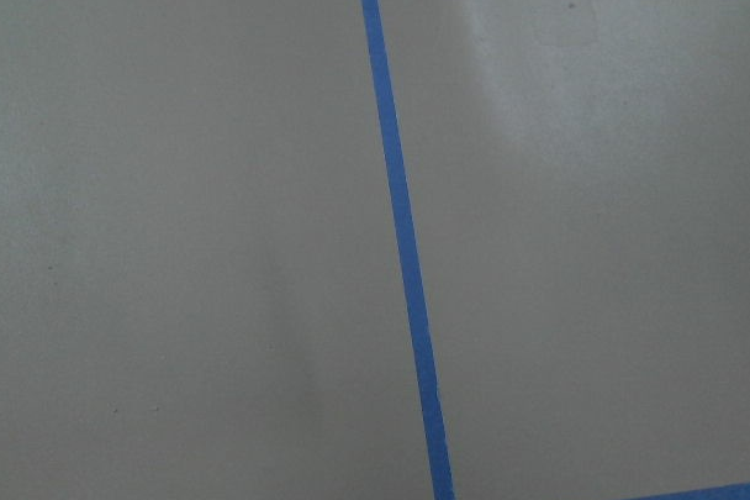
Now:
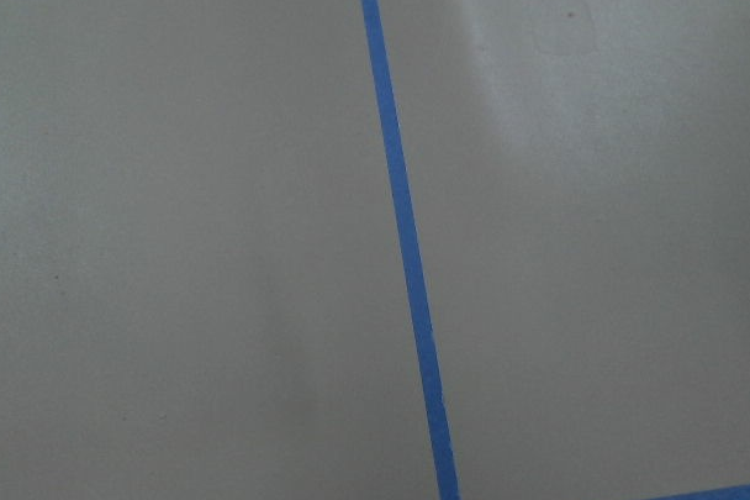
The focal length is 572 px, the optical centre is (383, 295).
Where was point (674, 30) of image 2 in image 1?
[676, 21]
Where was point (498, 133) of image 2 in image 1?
[497, 125]
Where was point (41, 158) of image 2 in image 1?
[35, 148]
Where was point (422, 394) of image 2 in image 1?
[417, 388]
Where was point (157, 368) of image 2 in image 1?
[149, 360]
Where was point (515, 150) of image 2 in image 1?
[513, 142]
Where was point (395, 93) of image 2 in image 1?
[392, 83]
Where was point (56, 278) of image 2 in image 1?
[49, 269]
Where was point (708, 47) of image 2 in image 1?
[711, 38]
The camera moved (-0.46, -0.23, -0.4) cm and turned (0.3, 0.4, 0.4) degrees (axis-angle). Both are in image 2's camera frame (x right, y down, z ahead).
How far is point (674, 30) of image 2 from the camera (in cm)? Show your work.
In image 1: (676, 21)
Lens distortion: small
Corrected for the turn = (676, 21) rotated by (-0.3, -0.4, -0.4) degrees = (668, 24)
Disparity in x = 668 - 674 = -6 px, too small to triangulate
Estimated depth ≈ 34.4 cm
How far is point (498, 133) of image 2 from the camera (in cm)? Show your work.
In image 1: (497, 125)
Lens distortion: small
Corrected for the turn = (497, 125) rotated by (-0.3, -0.4, -0.4) degrees = (492, 128)
Disparity in x = 492 - 498 = -6 px, too small to triangulate
Estimated depth ≈ 33.4 cm
